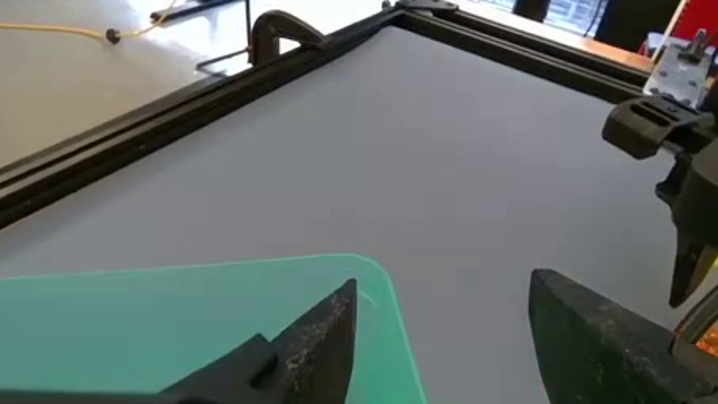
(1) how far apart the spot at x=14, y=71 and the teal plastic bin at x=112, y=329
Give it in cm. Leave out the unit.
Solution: 229.8
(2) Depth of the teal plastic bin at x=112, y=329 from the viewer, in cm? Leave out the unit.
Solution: 21.4
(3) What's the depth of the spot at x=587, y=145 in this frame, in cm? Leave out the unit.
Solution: 42.9
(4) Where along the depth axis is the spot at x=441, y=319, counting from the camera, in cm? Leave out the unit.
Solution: 27.5
